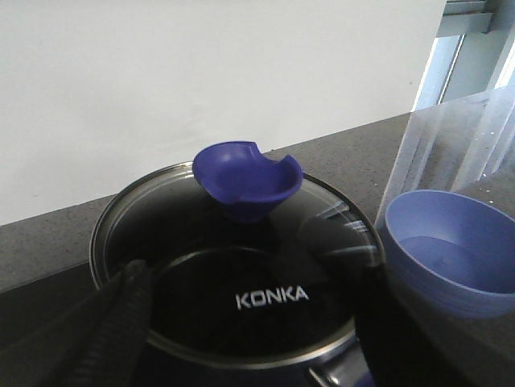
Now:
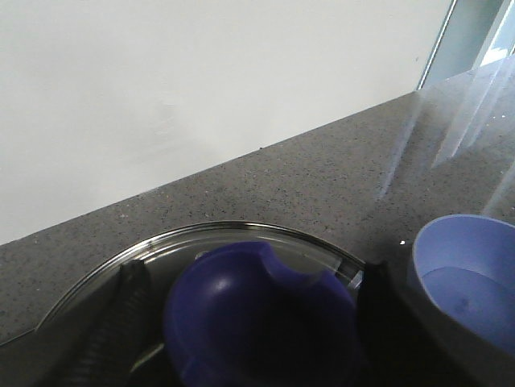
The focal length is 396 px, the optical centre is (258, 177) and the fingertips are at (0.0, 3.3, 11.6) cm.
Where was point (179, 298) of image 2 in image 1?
[200, 159]
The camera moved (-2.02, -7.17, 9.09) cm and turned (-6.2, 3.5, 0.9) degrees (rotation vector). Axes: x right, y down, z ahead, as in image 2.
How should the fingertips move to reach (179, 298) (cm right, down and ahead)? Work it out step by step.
Match in image 1: (200, 159)
Lens distortion: small
Without the rotation = (200, 159) rotated by (6.2, -3.5, -0.9) degrees = (174, 116)
Parallax in y = 116 - 298 = -182 px
Pixels from centre = 116 - 177 = -61 px
Depth = (focal length * move down - pixels from centre * move ahead) / parallax = (396 * (-7.17) - (-61) * 9.09) / (-182) = (-2839.32 - (-554.49)) / (-182) = -2284.83 / (-182) = 12.6 cm
Right of the camera = (x - centre x) * depth / focal length = (179 - 258) * 12.6 / 396 = -2.5 cm
Down from the camera = (y - centre y) * depth / focal length = (298 - 177) * 12.6 / 396 = 3.8 cm
From the fingertips = (right, down, depth) - fingertips = (-2.5, 3.8, 12.6) - (0.0, 3.3, 11.6) = (-2.5, 0.5, 1.0) cm
Between the fingers? maybe
